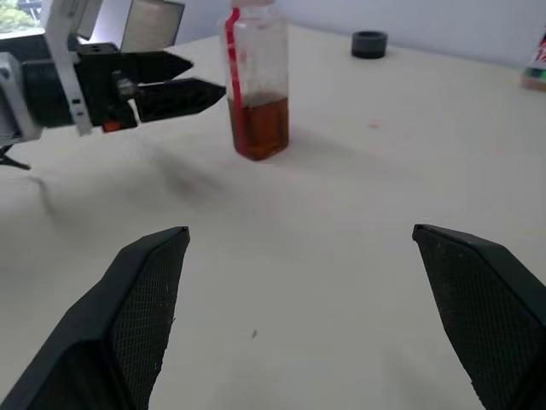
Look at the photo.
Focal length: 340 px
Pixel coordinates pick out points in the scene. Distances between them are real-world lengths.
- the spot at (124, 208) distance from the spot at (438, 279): 26.6 centimetres
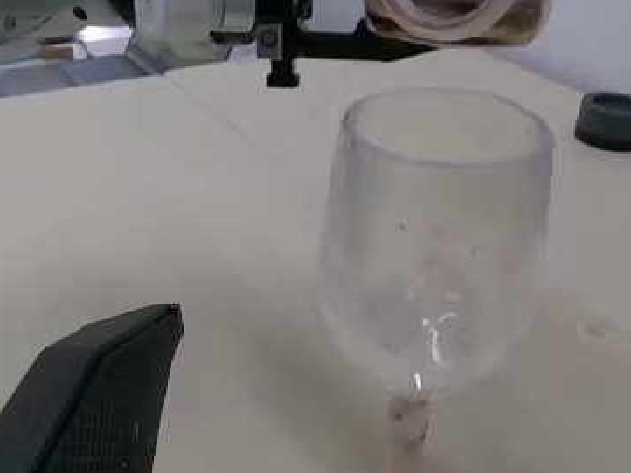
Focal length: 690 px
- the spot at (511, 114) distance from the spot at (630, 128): 44.9 centimetres
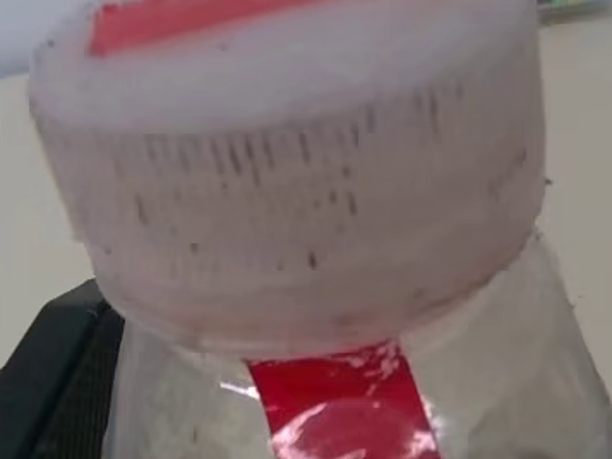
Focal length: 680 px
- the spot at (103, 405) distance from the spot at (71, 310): 1.1 centimetres
